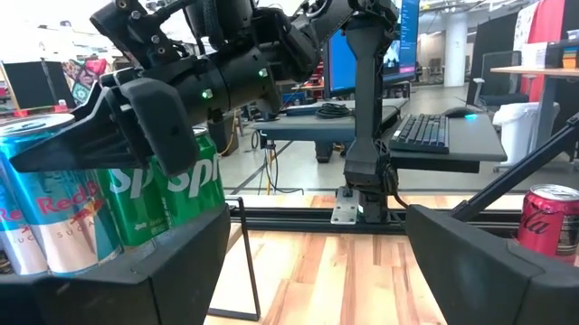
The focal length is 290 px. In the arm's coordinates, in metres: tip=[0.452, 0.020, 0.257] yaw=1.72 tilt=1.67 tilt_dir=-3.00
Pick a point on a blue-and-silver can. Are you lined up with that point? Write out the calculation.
Blue-and-silver can: pixel (50, 212)
Spot straight below the gripper: below the image
Gap right in the image: about -0.193 m
Gap up in the image: about 0.099 m
Image right, in the arm's axes = (cos(yaw), sin(yaw)) = (cos(1.72), sin(1.72)) = (-0.149, 0.989)
Image up, in the arm's axes = (-sin(yaw), cos(yaw)) = (-0.989, -0.149)
Move = gap right * image right + gap up * image up = -0.193 * (-0.149, 0.989) + 0.099 * (-0.989, -0.149) = (-0.069, -0.206) m
New position = tip + move = (0.452, 0.020) + (-0.069, -0.206) = (0.383, -0.186) m
Distance to move = sqrt((-0.069)^2 + (-0.206)^2) = 0.217 m
Lined up (within 0.02 m)? 0.217 >= 0.02, so no
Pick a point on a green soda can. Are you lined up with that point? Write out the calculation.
Green soda can: pixel (167, 195)
Spot straight below the gripper: below the image
Gap right in the image: about -0.134 m
Gap up in the image: about 0.164 m
Image right, in the arm's axes = (cos(yaw), sin(yaw)) = (cos(1.72), sin(1.72)) = (-0.149, 0.989)
Image up, in the arm's axes = (-sin(yaw), cos(yaw)) = (-0.989, -0.149)
Move = gap right * image right + gap up * image up = -0.134 * (-0.149, 0.989) + 0.164 * (-0.989, -0.149) = (-0.142, -0.157) m
New position = tip + move = (0.452, 0.020) + (-0.142, -0.157) = (0.310, -0.137) m
Distance to move = sqrt((-0.142)^2 + (-0.157)^2) = 0.212 m
Lined up (within 0.02 m)? 0.212 >= 0.02, so no
